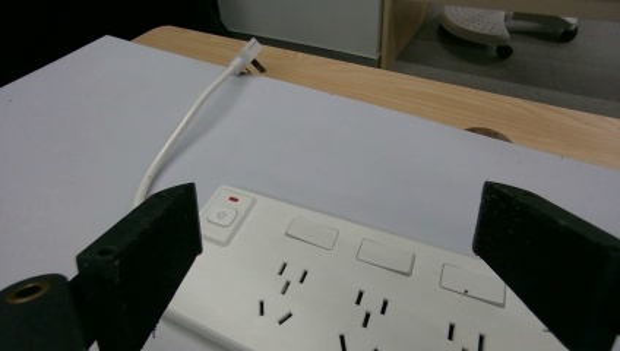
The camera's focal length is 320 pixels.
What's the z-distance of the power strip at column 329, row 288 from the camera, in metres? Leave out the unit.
0.164
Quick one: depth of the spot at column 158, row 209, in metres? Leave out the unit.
0.076
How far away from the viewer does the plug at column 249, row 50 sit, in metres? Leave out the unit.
0.353
